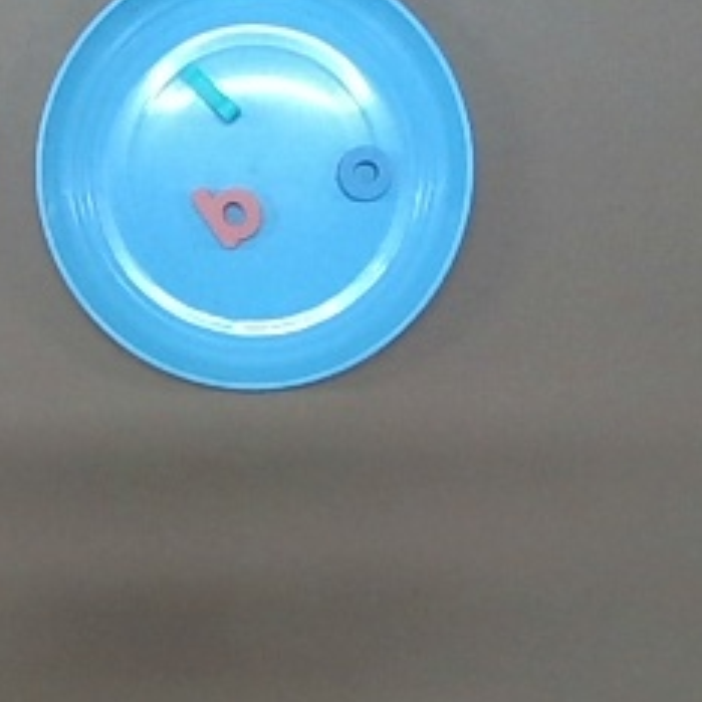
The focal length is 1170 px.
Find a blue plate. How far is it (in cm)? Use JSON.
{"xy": [257, 146], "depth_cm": 54.5}
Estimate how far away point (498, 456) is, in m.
0.571
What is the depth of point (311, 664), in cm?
59.0
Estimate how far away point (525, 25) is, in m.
0.537
